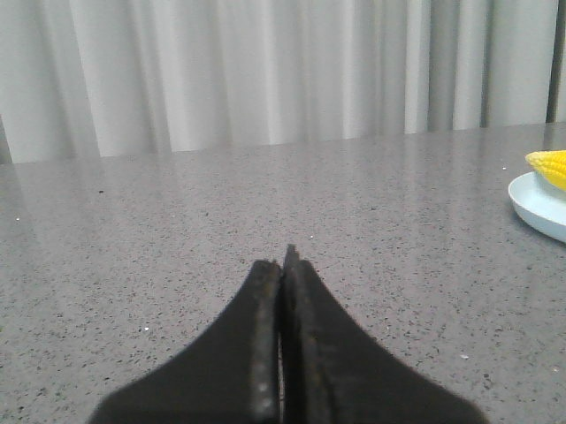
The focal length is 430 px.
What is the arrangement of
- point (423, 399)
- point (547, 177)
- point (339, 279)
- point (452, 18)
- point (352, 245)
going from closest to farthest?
point (423, 399) → point (339, 279) → point (352, 245) → point (547, 177) → point (452, 18)

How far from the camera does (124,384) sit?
0.233 m

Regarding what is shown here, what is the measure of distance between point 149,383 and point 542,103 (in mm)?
846

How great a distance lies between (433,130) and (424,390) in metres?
0.774

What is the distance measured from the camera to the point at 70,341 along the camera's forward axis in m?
0.276

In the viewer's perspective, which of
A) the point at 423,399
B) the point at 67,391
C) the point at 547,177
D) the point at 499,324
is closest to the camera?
the point at 423,399

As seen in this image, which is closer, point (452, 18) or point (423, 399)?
point (423, 399)

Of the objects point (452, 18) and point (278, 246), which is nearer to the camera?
point (278, 246)

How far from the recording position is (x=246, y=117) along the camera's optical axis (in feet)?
2.491

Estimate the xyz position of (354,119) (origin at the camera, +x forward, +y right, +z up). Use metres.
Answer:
(0.753, 0.122, 0.126)

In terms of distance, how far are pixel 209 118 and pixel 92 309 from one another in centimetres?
49.5

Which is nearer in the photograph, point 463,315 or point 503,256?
point 463,315

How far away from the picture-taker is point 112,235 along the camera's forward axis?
1.419ft

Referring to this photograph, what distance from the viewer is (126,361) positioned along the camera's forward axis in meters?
0.254

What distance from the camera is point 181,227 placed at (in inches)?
17.25

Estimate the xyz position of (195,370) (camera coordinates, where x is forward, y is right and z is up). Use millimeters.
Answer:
(66, -13, -27)

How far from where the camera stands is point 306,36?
722mm

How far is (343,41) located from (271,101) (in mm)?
152

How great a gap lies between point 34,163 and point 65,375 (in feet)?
2.058

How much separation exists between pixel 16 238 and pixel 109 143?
0.348 metres

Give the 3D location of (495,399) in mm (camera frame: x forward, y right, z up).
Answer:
(208, 101, -99)

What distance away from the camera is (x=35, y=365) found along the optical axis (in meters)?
0.257

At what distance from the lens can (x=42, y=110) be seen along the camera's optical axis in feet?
2.462
